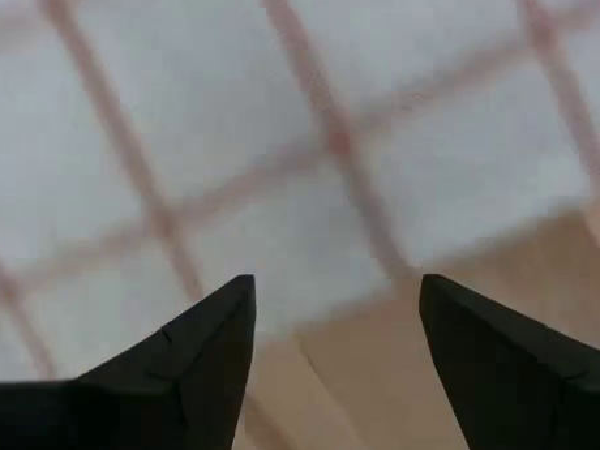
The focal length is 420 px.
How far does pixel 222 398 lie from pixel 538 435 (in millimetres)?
51

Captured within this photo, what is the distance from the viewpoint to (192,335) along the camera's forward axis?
0.233ft

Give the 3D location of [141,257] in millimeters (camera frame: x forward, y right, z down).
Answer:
(141, -52, 11)

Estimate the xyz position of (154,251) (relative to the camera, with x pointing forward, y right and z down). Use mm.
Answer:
(140, -48, 9)

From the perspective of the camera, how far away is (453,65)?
0.12 metres

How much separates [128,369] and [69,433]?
0.03 m

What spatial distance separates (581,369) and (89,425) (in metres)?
0.06

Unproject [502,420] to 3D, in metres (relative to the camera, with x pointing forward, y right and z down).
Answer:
(0.071, 0.035, 0.033)

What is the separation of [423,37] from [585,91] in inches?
1.91

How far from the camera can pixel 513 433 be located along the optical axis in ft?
0.23

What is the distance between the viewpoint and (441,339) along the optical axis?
9.3 cm

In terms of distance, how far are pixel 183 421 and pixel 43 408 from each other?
0.03 meters

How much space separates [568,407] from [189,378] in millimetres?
52

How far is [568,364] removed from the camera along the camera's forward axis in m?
0.06

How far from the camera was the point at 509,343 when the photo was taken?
2.71 inches

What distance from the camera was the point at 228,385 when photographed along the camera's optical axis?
0.08m

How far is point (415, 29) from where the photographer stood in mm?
120

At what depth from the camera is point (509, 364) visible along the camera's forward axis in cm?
6.9
